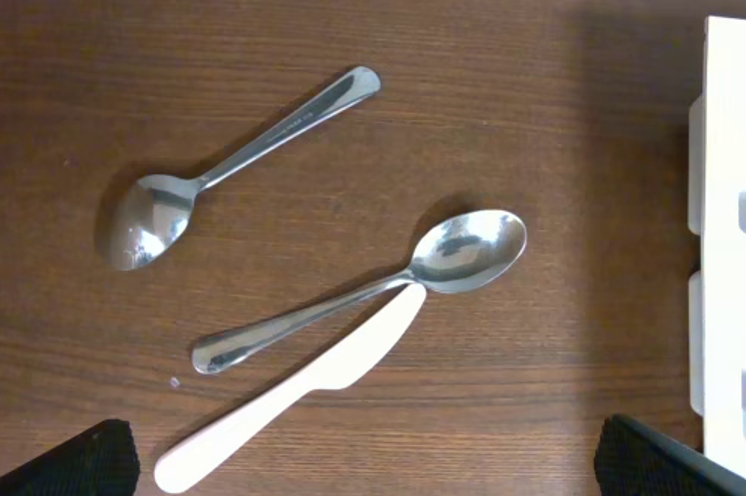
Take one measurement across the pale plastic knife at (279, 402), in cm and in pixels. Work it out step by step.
Actual span ≈ 17.2 cm
Edges: (158, 486), (420, 307)
Apparent span = √((420 − 158)² + (486 − 307)²) = 317 px
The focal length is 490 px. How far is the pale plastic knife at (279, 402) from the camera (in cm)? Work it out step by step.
Distance = focal length × actual span / apparent span = 490 × 17.2 / 317 = 26.6 cm
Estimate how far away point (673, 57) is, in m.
0.30
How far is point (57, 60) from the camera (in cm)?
28.5
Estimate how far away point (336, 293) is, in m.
0.28
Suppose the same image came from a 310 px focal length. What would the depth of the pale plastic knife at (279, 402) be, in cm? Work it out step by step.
Distance = focal length × actual span / apparent span = 310 × 17.2 / 317 = 16.8 cm
